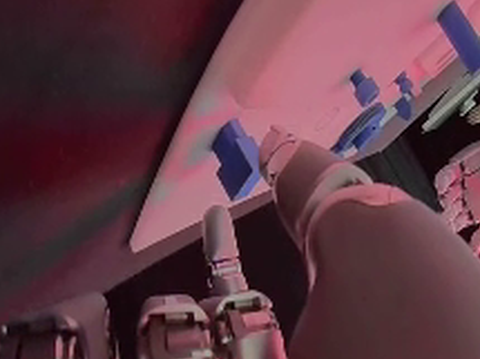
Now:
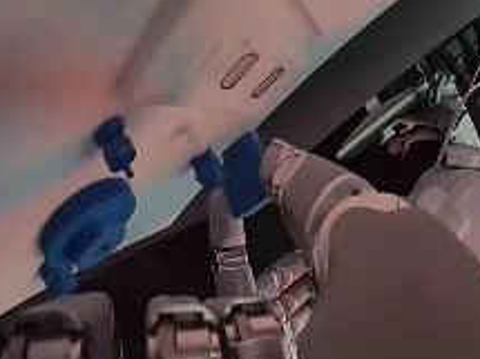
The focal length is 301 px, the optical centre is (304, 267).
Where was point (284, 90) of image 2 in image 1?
[446, 67]
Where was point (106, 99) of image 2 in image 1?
[409, 64]
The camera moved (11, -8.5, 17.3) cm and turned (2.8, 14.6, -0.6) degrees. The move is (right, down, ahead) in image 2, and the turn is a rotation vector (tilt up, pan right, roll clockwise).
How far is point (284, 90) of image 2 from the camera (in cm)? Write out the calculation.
Match in image 1: (446, 67)
Lens distortion: too large to triangulate
Estimated depth ≈ 20.6 cm
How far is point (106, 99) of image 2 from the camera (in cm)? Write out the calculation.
Match in image 1: (409, 64)
Lens distortion: too large to triangulate
Estimated depth ≈ 9.5 cm
